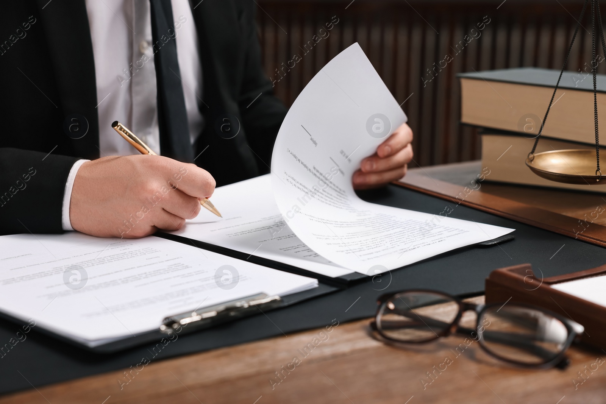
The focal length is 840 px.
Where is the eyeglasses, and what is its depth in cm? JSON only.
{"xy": [491, 329], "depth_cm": 59.3}
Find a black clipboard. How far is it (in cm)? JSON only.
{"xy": [268, 262], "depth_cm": 71.6}
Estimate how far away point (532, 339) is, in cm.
58.3
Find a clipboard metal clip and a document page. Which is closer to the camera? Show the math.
Clipboard metal clip: at (221, 312), depth ≈ 61.8 cm
Document page: at (331, 169), depth ≈ 86.9 cm
Comparison: 61.8 < 86.9
Answer: clipboard metal clip
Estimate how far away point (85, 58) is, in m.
1.027
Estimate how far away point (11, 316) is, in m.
0.621
